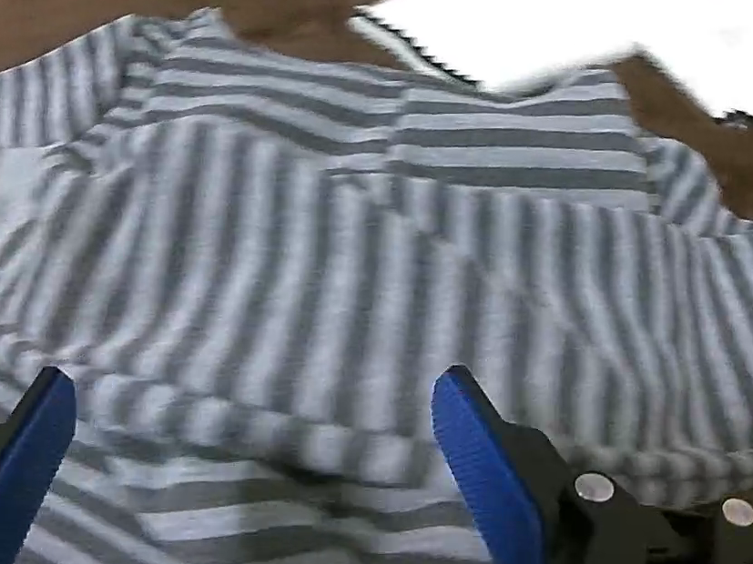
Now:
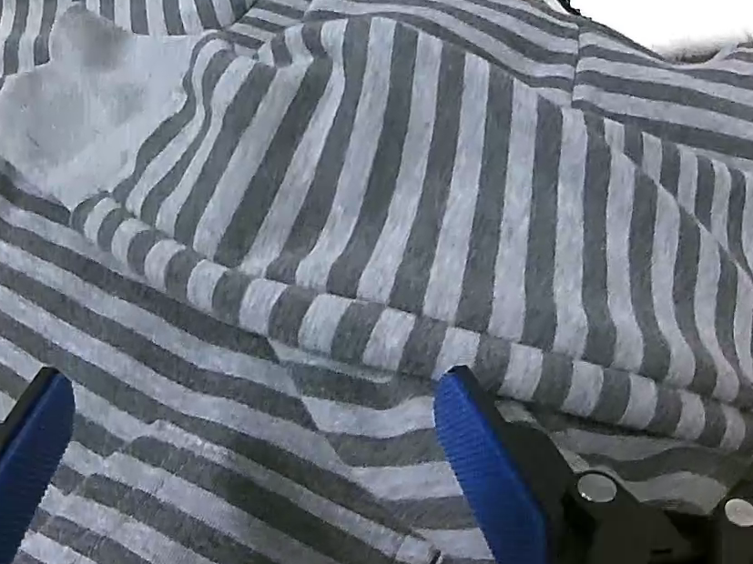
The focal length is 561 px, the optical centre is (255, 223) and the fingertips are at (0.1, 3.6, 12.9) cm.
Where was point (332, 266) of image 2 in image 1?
[124, 349]
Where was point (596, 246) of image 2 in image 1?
[364, 312]
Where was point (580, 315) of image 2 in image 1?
[330, 382]
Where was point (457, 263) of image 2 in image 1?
[223, 340]
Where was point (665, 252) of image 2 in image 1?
[442, 310]
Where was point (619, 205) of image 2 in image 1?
[391, 270]
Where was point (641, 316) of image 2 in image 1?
[401, 377]
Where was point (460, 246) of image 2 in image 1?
[228, 324]
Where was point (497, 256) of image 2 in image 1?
[263, 330]
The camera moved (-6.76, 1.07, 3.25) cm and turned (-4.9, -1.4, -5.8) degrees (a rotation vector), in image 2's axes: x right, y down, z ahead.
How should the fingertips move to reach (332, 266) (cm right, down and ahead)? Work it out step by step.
Same point in image 1: (124, 349)
Lens distortion: small
Corrected for the turn = (124, 349) rotated by (4.9, 1.4, 5.8) degrees = (131, 286)
Disparity in x = 131 − 332 = -201 px
Pixels from centre = 131 − 255 = -124 px
Depth = (focal length × move right − pixels from centre × move ahead) / disparity = (561 × (-6.76) − (-124) × 3.25) / (-201) = (-3792.36 − (-403)) / (-201) = -3389.36 / (-201) = 16.9 cm
Right of the camera = (x − centre x) × depth / focal length = (332 − 255) × 16.9 / 561 = 2.3 cm
Down from the camera = (y − centre y) × depth / focal length = (266 − 223) × 16.9 / 561 = 1.3 cm
From the fingertips = (right, down, depth) − fingertips = (2.3, 1.3, 16.9) − (0.1, 3.6, 12.9) = (2.2, -2.3, 4.0) cm
Between the fingers? no
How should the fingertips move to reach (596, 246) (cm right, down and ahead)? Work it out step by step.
Same point in image 1: (364, 312)
Lens distortion: too large to triangulate
Depth ≈ 14.9 cm
Right of the camera ≈ 10.5 cm
Down from the camera ≈ 0.7 cm
From the fingertips = (right, down, depth) − fingertips = (10.5, 0.7, 14.9) − (0.1, 3.6, 12.9) = (10.4, -2.9, 2.0) cm
Between the fingers? no
